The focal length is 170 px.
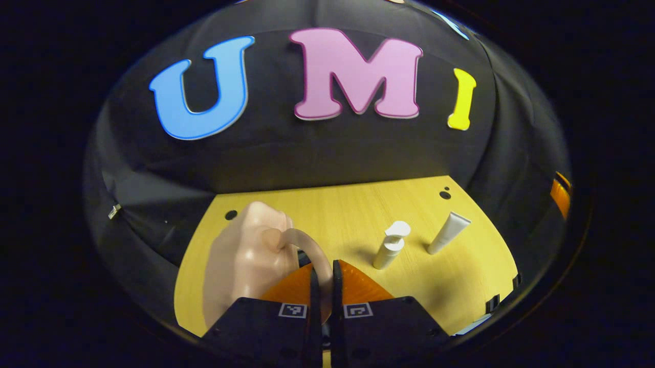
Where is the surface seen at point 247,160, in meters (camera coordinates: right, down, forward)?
(-0.251, -0.093, 0.452)

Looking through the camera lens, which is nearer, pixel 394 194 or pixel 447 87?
pixel 447 87

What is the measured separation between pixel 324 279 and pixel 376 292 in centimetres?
4.0

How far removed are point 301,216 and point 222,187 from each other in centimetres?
32.9

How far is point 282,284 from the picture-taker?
3.57 inches

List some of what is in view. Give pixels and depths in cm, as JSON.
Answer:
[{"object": "pale pink suitcase", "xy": [241, 256], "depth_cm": 11.8}, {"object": "white tube", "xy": [450, 232], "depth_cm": 30.1}, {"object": "white pump bottle", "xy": [391, 250], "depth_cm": 28.4}, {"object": "wooden table", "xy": [348, 214], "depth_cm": 51.9}]

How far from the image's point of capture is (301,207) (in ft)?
1.806

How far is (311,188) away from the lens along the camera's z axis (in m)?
0.628

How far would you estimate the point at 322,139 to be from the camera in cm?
44.1

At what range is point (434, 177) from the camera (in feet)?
2.171

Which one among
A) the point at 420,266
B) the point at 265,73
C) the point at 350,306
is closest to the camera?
the point at 350,306

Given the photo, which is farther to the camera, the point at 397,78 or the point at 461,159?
the point at 461,159

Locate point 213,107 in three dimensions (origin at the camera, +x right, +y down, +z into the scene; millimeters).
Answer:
(-299, -230, 290)

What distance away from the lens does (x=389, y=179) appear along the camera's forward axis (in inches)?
24.42

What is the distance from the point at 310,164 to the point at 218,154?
29.5cm

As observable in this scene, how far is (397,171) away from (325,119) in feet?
1.157

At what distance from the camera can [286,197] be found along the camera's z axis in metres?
0.591

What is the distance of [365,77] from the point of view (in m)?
0.311
